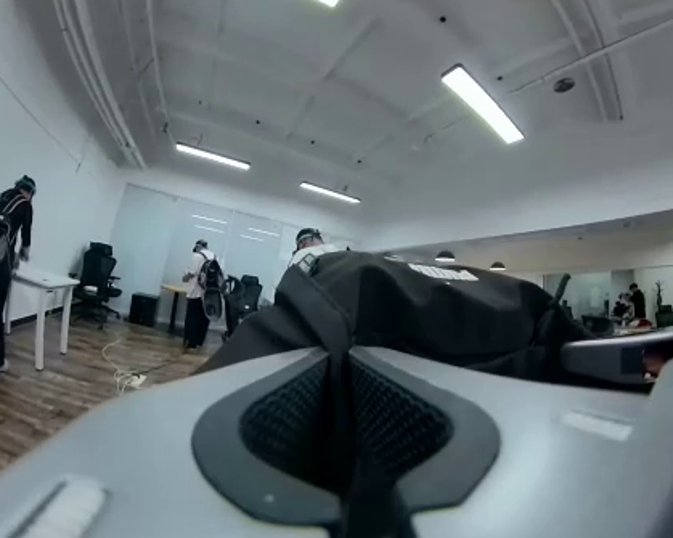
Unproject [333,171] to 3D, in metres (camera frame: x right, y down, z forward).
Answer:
(-0.075, -2.118, 4.934)

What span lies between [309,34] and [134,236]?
4376mm

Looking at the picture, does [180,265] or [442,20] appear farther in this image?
[180,265]

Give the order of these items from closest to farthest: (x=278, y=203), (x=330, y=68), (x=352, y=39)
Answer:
1. (x=352, y=39)
2. (x=330, y=68)
3. (x=278, y=203)

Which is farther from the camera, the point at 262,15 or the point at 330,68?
the point at 330,68

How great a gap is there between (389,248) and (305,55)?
426.7 centimetres

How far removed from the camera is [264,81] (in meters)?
2.730

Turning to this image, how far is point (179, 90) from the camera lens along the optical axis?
2802 mm

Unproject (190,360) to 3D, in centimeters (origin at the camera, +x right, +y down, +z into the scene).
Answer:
(-179.7, 118.5, 272.9)

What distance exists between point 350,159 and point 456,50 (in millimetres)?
3096

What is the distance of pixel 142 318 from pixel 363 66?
16.850 ft

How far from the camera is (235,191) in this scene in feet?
15.337

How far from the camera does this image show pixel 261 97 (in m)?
3.060

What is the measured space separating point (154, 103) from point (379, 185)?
4798mm

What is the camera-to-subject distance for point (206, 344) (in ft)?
11.600

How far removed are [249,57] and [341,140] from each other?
7.232ft

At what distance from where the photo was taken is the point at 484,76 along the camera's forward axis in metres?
2.070

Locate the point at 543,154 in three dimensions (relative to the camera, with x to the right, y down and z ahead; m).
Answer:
(3.059, -1.559, 2.621)

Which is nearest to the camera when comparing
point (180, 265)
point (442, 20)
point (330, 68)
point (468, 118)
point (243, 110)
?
point (442, 20)

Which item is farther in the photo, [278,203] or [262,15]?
[278,203]

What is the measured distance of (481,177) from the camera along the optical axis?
141.11 inches

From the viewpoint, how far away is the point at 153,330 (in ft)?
11.306

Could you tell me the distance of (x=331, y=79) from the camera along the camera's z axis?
8.685ft
